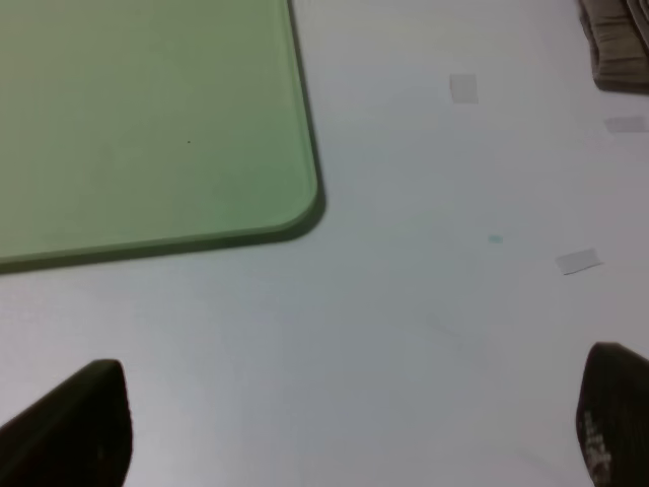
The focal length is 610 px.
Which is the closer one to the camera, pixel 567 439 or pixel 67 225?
pixel 567 439

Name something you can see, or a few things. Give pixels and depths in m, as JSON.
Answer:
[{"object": "jeans", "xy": [619, 41], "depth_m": 0.452}]

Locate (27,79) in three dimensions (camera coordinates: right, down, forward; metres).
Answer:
(-0.213, -0.116, 0.447)

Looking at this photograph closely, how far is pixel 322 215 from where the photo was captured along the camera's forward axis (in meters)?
0.40

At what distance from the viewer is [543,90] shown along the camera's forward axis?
452 millimetres

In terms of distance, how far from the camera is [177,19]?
47.9 cm

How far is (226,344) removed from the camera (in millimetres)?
352

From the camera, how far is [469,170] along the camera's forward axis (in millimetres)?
411

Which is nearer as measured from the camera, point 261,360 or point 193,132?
point 261,360

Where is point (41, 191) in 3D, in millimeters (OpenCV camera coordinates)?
(-182, -32, 400)

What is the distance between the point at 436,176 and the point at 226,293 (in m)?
0.16

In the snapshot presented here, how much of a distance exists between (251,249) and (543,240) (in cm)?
18.2

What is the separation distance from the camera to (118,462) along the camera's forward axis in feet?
0.34

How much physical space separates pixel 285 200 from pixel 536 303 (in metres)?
0.17

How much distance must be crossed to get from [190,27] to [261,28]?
0.177ft

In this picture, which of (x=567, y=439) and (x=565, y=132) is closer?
(x=567, y=439)

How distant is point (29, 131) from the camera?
1.390 feet

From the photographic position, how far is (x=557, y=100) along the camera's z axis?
44.7 centimetres
